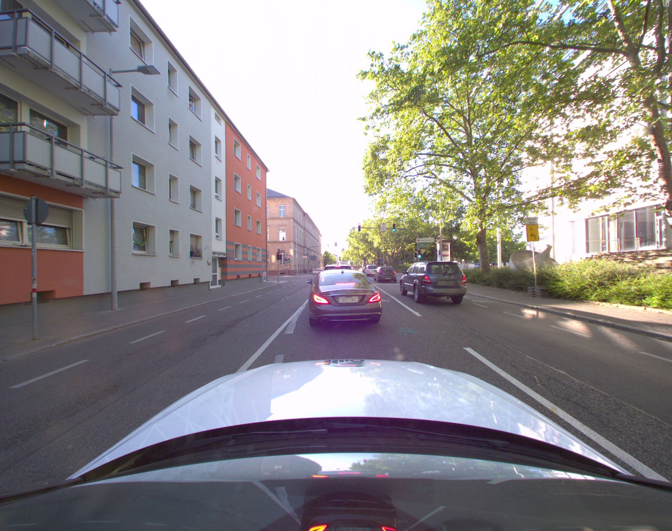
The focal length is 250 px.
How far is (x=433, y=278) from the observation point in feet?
31.0

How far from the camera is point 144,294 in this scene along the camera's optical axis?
1090cm

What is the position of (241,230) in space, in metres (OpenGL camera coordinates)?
(-8.29, 2.79, -21.08)

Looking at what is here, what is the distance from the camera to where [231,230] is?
19.2m

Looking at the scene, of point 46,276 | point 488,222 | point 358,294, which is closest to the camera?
point 358,294

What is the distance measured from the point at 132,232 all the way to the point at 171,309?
3637 mm

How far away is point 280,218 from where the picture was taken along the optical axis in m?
44.6

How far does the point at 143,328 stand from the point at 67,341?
4.76 feet

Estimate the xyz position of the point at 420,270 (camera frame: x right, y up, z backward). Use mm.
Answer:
(3262, -246, -10256)

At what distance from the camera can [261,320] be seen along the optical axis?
737cm

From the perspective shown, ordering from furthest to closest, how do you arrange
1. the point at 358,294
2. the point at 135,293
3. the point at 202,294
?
the point at 202,294
the point at 135,293
the point at 358,294

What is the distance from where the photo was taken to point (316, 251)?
76.5 meters

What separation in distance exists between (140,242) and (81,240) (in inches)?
123

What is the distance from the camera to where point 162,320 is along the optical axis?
7.94 meters

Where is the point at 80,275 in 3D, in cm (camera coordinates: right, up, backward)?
(-840, -36, -812)

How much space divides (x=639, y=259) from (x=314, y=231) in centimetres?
6438

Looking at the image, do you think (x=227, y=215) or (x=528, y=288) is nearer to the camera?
(x=528, y=288)

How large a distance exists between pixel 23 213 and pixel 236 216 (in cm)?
1417

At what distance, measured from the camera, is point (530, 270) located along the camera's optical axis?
1187 cm

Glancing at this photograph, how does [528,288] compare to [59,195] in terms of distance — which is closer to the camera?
[59,195]

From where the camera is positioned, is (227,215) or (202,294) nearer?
(202,294)

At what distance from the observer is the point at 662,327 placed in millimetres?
5789

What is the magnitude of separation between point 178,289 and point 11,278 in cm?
677
